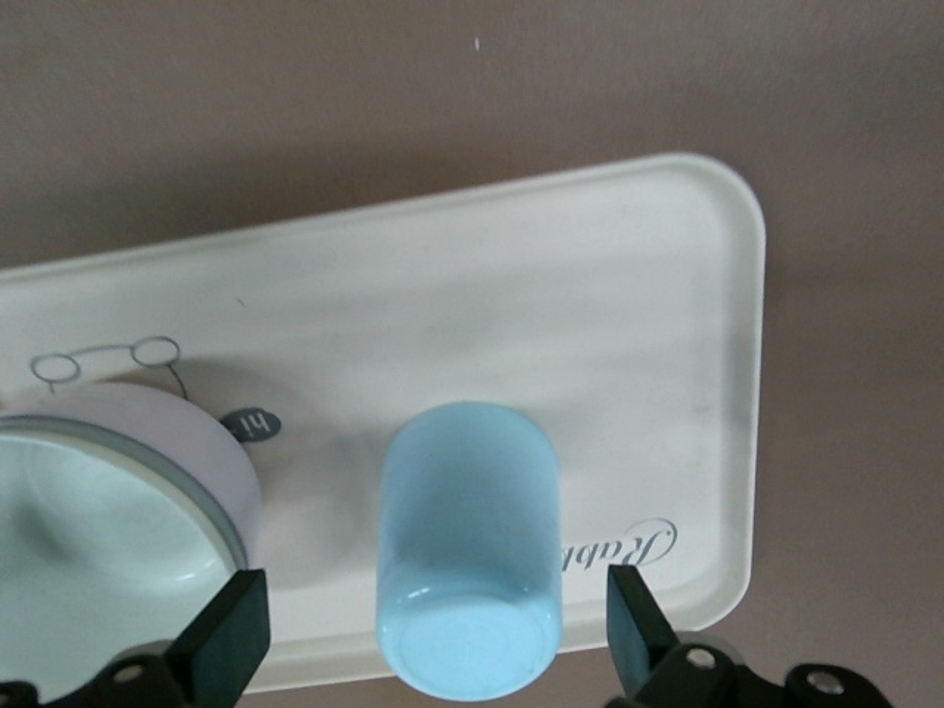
light blue cup pixel: (469,553)
tray in frame: Yep.
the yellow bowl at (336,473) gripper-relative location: Not in view.
pixel of the white bowl: (126,494)
